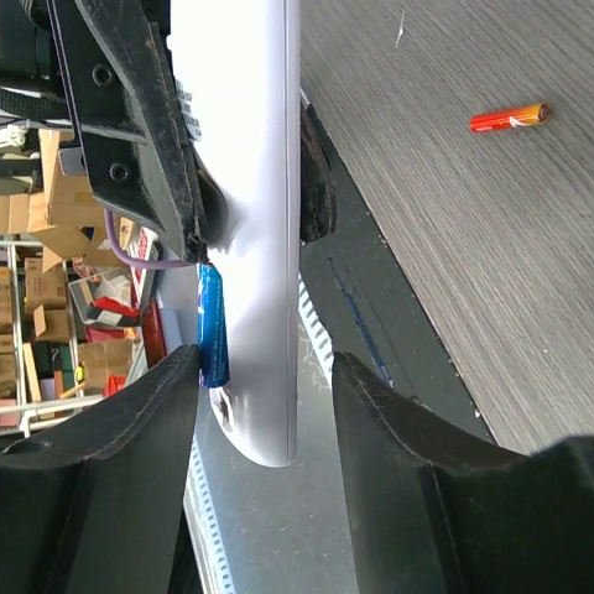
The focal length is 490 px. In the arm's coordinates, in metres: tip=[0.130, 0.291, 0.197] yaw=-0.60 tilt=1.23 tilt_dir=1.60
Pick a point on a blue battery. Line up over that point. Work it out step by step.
Blue battery: pixel (213, 339)
Spot straight below the gripper: (579, 333)
Offset right in the image ~ 0.006 m, after correcting for the viewing angle (in raw pixels, the point is left of the landing spot)
Offset up in the image ~ 0.005 m
Image right, in the arm's axes = (cos(yaw), sin(yaw)) = (cos(-0.60), sin(-0.60)) = (0.825, -0.565)
Image up, in the arm's axes = (-sin(yaw), cos(yaw)) = (0.565, 0.825)
Move = offset right * image right + offset up * image up = 0.006 * (0.825, -0.565) + 0.005 * (0.565, 0.825) = (0.008, 0.001) m
New position = tip + move = (0.130, 0.291) + (0.008, 0.001) = (0.138, 0.292) m
Distance to move = sqrt(0.008**2 + 0.001**2) = 0.008 m
Lined up before the move (within 0.02 m)? 0.008 < 0.02, so yes
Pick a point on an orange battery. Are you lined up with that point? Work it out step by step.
Orange battery: pixel (535, 114)
Spot straight below the gripper: (579, 333)
Offset right in the image ~ -0.015 m
Offset up in the image ~ 0.112 m
Image right, in the arm's axes = (cos(yaw), sin(yaw)) = (cos(-0.60), sin(-0.60)) = (0.825, -0.565)
Image up, in the arm's axes = (-sin(yaw), cos(yaw)) = (0.565, 0.825)
Move = offset right * image right + offset up * image up = -0.015 * (0.825, -0.565) + 0.112 * (0.565, 0.825) = (0.051, 0.101) m
New position = tip + move = (0.130, 0.291) + (0.051, 0.101) = (0.181, 0.392) m
Distance to move = sqrt(0.051**2 + 0.101**2) = 0.113 m
Lined up (within 0.02 m)? 0.113 >= 0.02, so no
